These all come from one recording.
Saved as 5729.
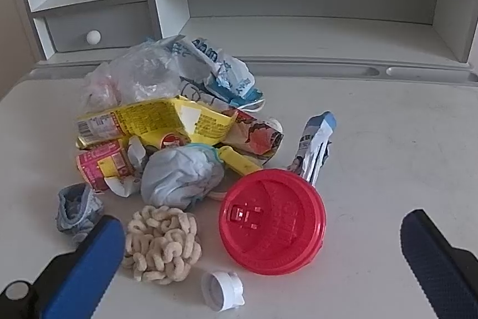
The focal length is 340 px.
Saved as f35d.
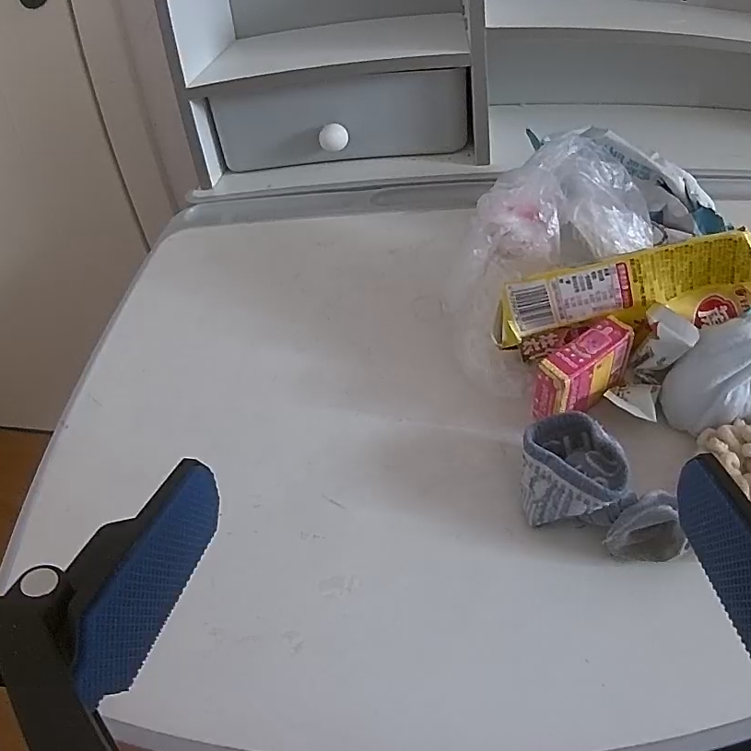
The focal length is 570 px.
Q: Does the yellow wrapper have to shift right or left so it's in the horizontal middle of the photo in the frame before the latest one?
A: right
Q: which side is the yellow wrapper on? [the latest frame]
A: right
